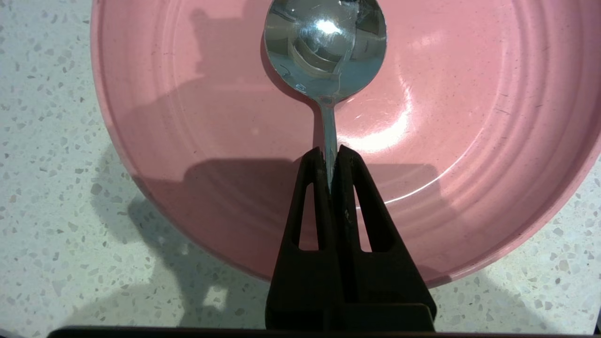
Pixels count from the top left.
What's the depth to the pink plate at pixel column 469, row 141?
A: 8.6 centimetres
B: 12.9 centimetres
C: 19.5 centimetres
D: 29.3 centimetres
B
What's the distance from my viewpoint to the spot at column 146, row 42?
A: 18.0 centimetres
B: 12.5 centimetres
B
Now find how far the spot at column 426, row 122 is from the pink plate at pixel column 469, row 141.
2.0 centimetres
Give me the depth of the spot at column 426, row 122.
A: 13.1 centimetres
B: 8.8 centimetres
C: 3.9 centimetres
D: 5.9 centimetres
A
